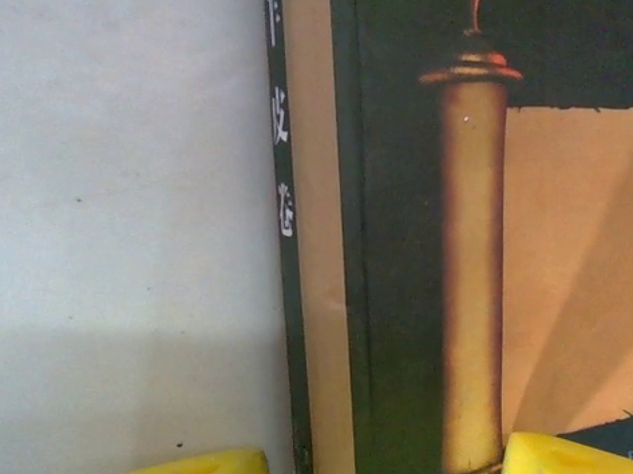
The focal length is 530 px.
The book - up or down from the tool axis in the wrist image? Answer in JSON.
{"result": "up"}
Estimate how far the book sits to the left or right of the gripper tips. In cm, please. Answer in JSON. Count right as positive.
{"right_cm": 2.3}
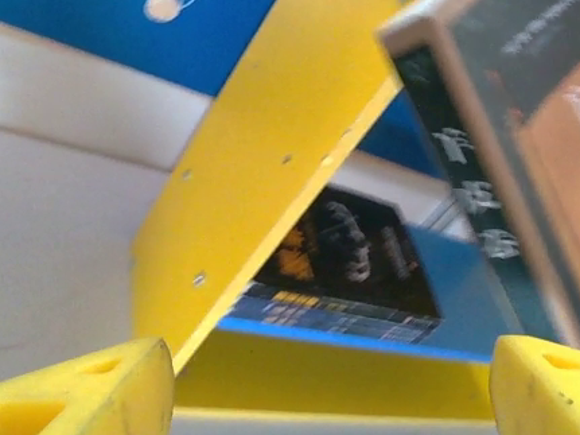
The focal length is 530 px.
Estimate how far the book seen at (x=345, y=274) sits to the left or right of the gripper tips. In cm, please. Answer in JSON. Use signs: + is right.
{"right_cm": 1.4}
